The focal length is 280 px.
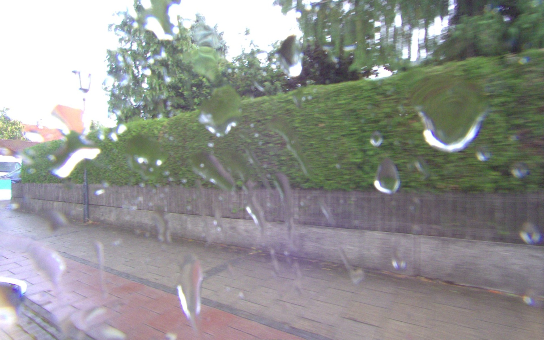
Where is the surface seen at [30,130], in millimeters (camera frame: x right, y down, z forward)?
(-24888, -4381, 28573)

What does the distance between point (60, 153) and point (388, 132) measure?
33.4 ft

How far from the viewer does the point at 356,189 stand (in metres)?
3.91

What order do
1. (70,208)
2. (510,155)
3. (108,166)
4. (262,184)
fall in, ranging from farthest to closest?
(70,208) > (108,166) > (262,184) > (510,155)

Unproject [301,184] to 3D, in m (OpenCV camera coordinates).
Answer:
(0.46, 0.13, 4.30)

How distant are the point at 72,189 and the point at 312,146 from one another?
324 inches

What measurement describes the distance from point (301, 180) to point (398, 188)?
4.51ft

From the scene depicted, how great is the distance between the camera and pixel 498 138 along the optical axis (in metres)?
3.01

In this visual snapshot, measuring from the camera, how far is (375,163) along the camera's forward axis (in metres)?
3.67

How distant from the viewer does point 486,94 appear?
3.06m

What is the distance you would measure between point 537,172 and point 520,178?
0.48 ft

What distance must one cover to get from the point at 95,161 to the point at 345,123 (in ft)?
23.3

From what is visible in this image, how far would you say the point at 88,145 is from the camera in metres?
7.98

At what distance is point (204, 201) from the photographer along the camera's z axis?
17.9ft

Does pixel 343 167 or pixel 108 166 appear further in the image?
pixel 108 166

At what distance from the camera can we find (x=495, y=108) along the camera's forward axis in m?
3.02

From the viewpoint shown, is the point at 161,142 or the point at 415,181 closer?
the point at 415,181

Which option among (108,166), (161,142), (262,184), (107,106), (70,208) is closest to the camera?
(262,184)

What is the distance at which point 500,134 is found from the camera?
3.00 metres

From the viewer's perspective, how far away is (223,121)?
16.8 ft

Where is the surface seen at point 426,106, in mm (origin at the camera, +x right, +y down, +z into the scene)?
(1869, -795, 3365)

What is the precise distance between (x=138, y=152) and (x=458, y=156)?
248 inches

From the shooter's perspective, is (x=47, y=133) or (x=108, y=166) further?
(x=47, y=133)
